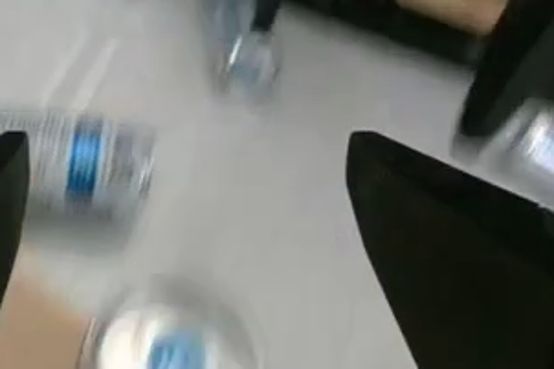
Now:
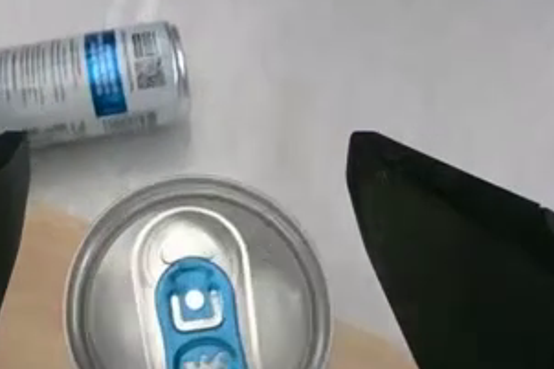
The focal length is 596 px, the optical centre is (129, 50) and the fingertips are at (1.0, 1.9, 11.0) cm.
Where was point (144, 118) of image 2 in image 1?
[103, 211]
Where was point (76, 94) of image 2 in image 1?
[55, 171]
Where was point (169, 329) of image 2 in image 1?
out of view
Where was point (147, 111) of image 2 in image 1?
[108, 204]
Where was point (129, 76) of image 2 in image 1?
[104, 168]
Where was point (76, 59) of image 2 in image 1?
[64, 141]
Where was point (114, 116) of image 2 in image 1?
[80, 203]
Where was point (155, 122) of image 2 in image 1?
[110, 215]
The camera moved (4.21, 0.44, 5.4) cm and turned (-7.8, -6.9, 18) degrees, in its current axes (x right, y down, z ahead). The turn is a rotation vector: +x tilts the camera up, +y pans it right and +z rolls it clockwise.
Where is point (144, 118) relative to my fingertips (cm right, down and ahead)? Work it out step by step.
Match in image 1: (103, 211)
Lens distortion: small
Corrected for the turn = (103, 211) rotated by (7.8, 6.9, -18) degrees = (211, 118)
Shift in x = 211 - 144 = 67 px
Pixels from centre = 211 - 129 = 82 px
Depth = (focal length * move right - pixels from centre * move ahead) / shift = (596 * 4.21 - 82 * 5.4) / 67 = (2509.16 - 442.8) / 67 = 2066.36 / 67 = 30.8 cm
Right of the camera = (x - centre x) * depth / focal length = (144 - 129) * 30.8 / 596 = 0.8 cm
Down from the camera = (y - centre y) * depth / focal length = (118 - 50) * 30.8 / 596 = 3.5 cm
From the fingertips = (right, down, depth) - fingertips = (0.8, 3.5, 30.8) - (1.0, 1.9, 11.0) = (-0.2, 1.6, 19.8) cm
Is that point where the fingertips would close? no
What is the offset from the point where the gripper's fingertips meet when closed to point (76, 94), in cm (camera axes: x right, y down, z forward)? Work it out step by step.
Match in image 1: (55, 171)
Lens distortion: small
Corrected for the turn = (55, 171) rotated by (7.8, 6.9, -18) degrees = (154, 95)
Shift in x = 154 - 76 = 78 px
Pixels from centre = 154 - 129 = 25 px
Depth = (focal length * move right - pixels from centre * move ahead) / shift = (596 * 4.21 - 25 * 5.4) / 78 = (2509.16 - 135) / 78 = 2374.16 / 78 = 30.4 cm
Right of the camera = (x - centre x) * depth / focal length = (76 - 129) * 30.4 / 596 = -2.7 cm
Down from the camera = (y - centre y) * depth / focal length = (94 - 50) * 30.4 / 596 = 2.2 cm
From the fingertips = (right, down, depth) - fingertips = (-2.7, 2.2, 30.4) - (1.0, 1.9, 11.0) = (-3.7, 0.3, 19.4) cm
Is that point where the fingertips would close? no
